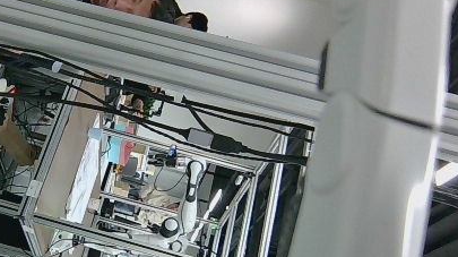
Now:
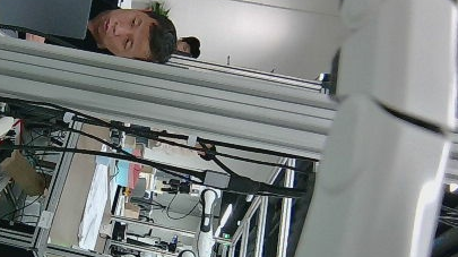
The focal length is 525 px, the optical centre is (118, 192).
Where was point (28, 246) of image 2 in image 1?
[15, 213]
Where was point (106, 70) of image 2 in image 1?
[100, 22]
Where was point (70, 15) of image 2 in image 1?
out of view
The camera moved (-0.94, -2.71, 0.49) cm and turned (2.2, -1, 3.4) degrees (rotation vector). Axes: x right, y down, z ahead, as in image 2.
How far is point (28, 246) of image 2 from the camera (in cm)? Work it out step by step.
Same point in image 1: (15, 213)
Lens distortion: small
With the camera's turn undone = (15, 213) rotated by (-2.2, 1, -3.4) degrees = (26, 239)
Disparity in y = 239 - 246 = -7 px, too small to triangulate
Depth ~ 222.0 cm
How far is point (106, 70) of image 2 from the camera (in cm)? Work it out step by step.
Same point in image 1: (100, 22)
Lens distortion: small
With the camera's turn undone = (100, 22) rotated by (-2.2, 1, -3.4) degrees = (100, 45)
Disparity in y = 45 - 70 = -25 px
Pixels from centre = 45 - 192 = -147 px
Depth = (focal length * move down - pixels from centre * move ahead) / disparity = (525 * (-2.71) - (-147) * 0.49) / (-25) = (-1422.75 - (-72.03)) / (-25) = -1350.72 / (-25) = 54.0 cm
